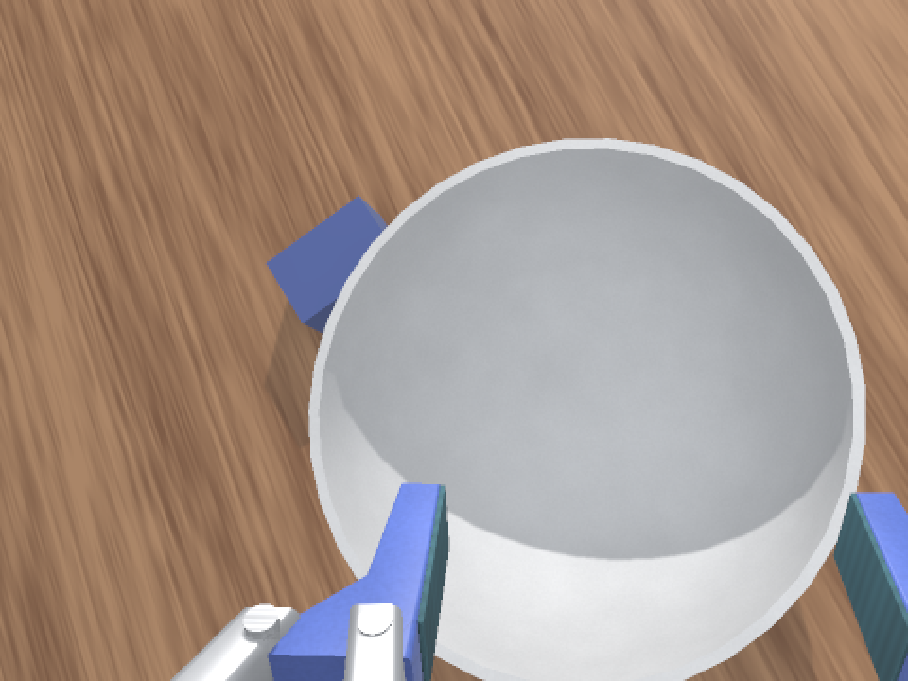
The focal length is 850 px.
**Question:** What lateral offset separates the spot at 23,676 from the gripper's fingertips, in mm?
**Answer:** 200 mm left

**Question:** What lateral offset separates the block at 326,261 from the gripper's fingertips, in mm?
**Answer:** 92 mm left

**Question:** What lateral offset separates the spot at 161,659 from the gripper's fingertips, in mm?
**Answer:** 148 mm left

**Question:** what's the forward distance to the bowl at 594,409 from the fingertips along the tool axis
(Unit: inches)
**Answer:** roughly 4.6 in

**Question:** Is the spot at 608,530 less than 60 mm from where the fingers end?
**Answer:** no

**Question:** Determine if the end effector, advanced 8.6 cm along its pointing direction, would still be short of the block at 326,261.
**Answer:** yes

